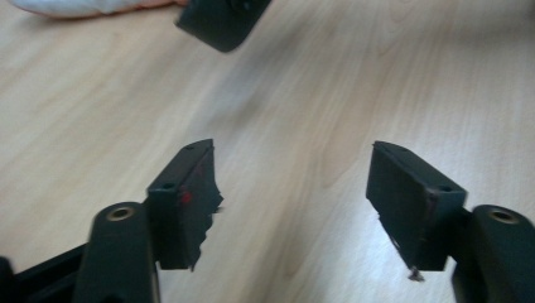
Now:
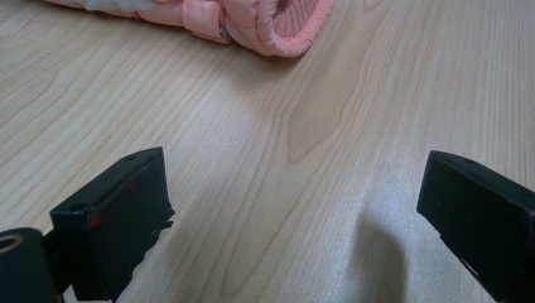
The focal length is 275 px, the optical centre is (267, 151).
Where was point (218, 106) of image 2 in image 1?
[271, 145]
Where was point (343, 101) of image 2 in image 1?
[361, 139]
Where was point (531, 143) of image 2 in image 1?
[498, 169]
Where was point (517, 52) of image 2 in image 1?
[500, 91]
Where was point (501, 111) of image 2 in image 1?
[479, 144]
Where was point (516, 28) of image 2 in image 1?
[502, 67]
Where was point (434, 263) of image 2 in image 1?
hidden
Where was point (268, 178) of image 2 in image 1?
[309, 199]
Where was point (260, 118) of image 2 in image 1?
[301, 154]
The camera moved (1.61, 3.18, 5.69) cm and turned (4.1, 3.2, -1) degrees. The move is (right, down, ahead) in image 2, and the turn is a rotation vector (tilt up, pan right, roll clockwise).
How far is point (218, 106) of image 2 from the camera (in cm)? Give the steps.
In image 1: (271, 145)
Lens distortion: small
Without the rotation = (271, 145) rotated by (-4.1, -3.2, 1) degrees = (256, 165)
Shift in y = 165 - 106 = 59 px
Pixels from centre = 165 - 151 = 14 px
Depth = (focal length × move down - pixels from centre × move ahead) / shift = (275 × 3.18 - 14 × 5.69) / 59 = (874.5 - 79.66) / 59 = 794.84 / 59 = 13.5 cm
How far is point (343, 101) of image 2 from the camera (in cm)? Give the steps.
In image 1: (361, 139)
Lens distortion: small
Without the rotation = (361, 139) rotated by (-4.1, -3.2, 1) degrees = (344, 160)
Shift in y = 160 - 101 = 59 px
Pixels from centre = 160 - 151 = 9 px
Depth = (focal length × move down - pixels from centre × move ahead) / shift = (275 × 3.18 - 9 × 5.69) / 59 = (874.5 - 51.21) / 59 = 823.29 / 59 = 14.0 cm
